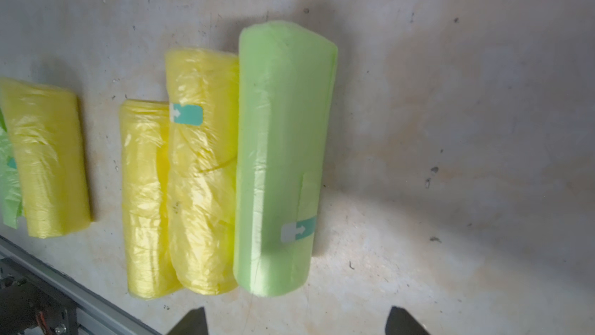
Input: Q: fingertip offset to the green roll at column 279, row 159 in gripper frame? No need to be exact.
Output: 1 centimetre to the left / 4 centimetres up / 4 centimetres forward
